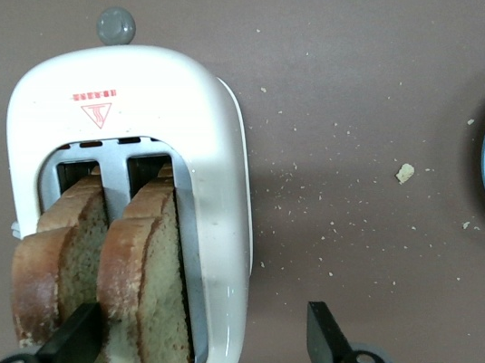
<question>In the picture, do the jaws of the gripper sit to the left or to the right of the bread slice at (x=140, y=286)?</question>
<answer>right</answer>
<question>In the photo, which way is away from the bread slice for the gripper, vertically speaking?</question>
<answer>down</answer>
